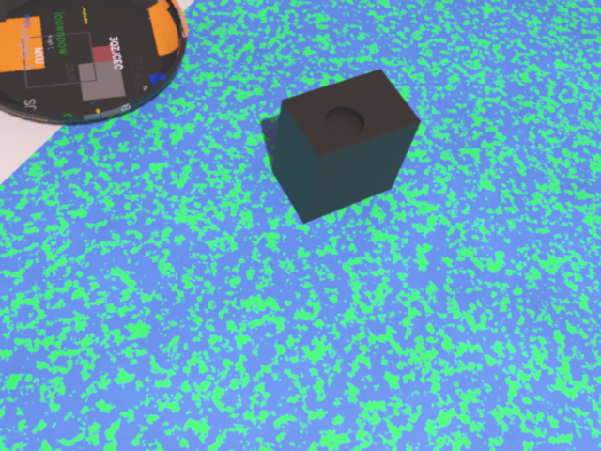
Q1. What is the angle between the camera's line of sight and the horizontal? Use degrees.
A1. 58

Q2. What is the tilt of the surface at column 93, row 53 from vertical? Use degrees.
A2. 90

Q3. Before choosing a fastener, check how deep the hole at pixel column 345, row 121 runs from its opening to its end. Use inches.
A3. 0.2

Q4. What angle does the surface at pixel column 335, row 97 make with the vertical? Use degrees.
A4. 90

